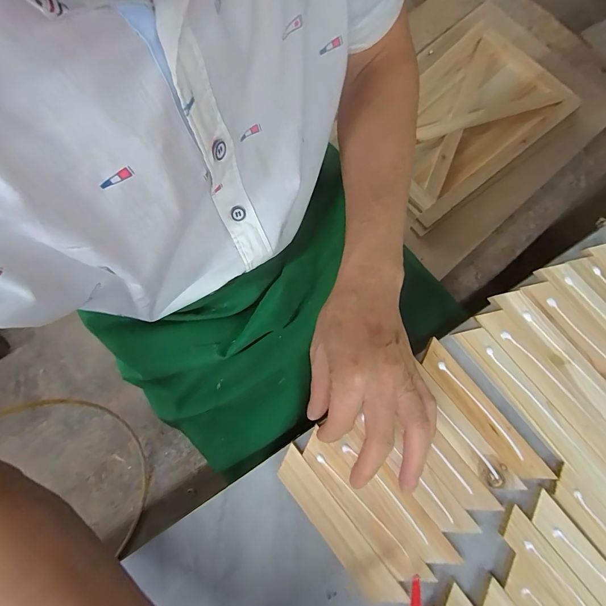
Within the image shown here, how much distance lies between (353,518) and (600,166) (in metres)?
0.74

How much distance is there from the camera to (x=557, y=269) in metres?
0.32

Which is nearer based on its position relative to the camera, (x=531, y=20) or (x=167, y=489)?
(x=531, y=20)

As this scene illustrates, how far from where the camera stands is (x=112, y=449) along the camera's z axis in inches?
35.90

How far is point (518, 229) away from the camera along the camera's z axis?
60.3 cm

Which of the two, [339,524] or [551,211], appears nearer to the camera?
[339,524]

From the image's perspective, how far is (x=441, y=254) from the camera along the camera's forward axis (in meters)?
0.56

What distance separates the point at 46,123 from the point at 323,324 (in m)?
0.19

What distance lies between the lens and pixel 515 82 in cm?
63.4

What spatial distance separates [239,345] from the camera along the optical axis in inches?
15.00

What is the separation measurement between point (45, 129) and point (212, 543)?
0.30 metres

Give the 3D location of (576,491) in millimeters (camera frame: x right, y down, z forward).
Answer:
(221, 152, 276)

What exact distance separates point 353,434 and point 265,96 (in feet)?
0.85

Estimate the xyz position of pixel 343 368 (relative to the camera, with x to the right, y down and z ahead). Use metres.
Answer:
(0.028, 0.045, 0.236)

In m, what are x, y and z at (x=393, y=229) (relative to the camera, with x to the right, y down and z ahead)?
(0.072, -0.058, 0.270)

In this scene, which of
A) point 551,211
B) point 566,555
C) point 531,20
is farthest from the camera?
point 531,20

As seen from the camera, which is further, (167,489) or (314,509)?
(167,489)

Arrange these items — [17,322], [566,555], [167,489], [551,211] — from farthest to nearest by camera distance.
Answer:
[167,489] > [551,211] > [566,555] > [17,322]

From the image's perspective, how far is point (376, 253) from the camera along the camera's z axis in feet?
0.86

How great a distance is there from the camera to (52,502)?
9.33 inches

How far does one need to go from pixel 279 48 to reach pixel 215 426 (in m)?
0.38

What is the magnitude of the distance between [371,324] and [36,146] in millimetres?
206

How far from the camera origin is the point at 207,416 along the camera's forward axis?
42.5 cm
